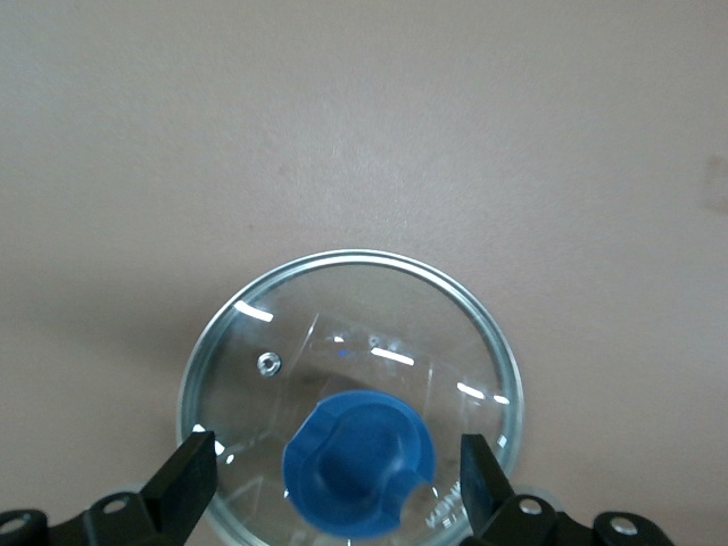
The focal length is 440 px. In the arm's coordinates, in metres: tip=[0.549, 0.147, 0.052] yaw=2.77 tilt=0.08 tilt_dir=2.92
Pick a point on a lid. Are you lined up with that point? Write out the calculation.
Lid: at (339, 324)
Going straight down, the gripper lands at: (339, 432)
Offset right in the image ~ 0.002 m
Offset up in the image ~ 0.034 m
Image right, in the arm's axes = (cos(yaw), sin(yaw)) = (cos(2.77), sin(2.77)) = (-0.932, 0.363)
Image up, in the arm's axes = (-sin(yaw), cos(yaw)) = (-0.363, -0.932)
Move = offset right * image right + offset up * image up = 0.002 * (-0.932, 0.363) + 0.034 * (-0.363, -0.932) = (-0.014, -0.031) m
Goal = tip + move = (0.549, 0.147) + (-0.014, -0.031) = (0.535, 0.116) m
Distance to move = sqrt((-0.014)**2 + (-0.031)**2) = 0.034 m
Lined up (within 0.02 m)? 0.034 >= 0.02, so no
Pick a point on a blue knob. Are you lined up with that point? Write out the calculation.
Blue knob: at (360, 454)
Going straight down, the gripper lands at: (339, 432)
Offset right in the image ~ 0.008 m
Offset up in the image ~ -0.010 m
Image right, in the arm's axes = (cos(yaw), sin(yaw)) = (cos(2.77), sin(2.77)) = (-0.932, 0.363)
Image up, in the arm's axes = (-sin(yaw), cos(yaw)) = (-0.363, -0.932)
Move = offset right * image right + offset up * image up = 0.008 * (-0.932, 0.363) + (-0.010) * (-0.363, -0.932) = (-0.004, 0.012) m
Goal = tip + move = (0.549, 0.147) + (-0.004, 0.012) = (0.545, 0.159) m
Distance to move = sqrt((-0.004)**2 + 0.012**2) = 0.013 m
Lined up (within 0.02 m)? 0.013 < 0.02, so yes
